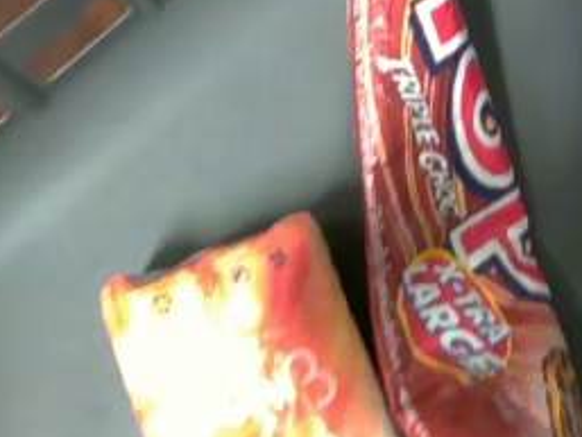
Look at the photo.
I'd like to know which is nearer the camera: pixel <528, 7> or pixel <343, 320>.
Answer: pixel <343, 320>
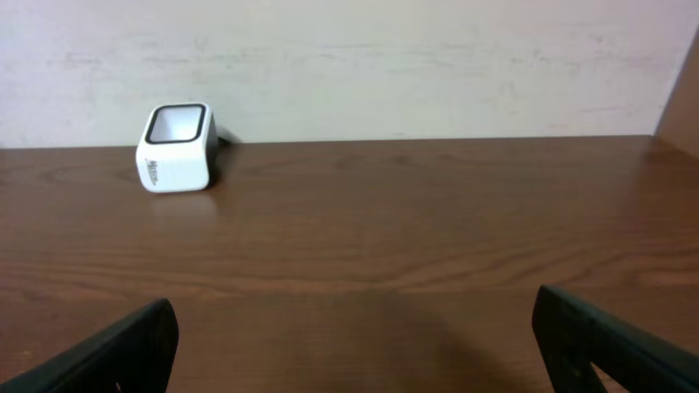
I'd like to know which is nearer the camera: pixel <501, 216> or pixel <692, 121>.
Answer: pixel <501, 216>
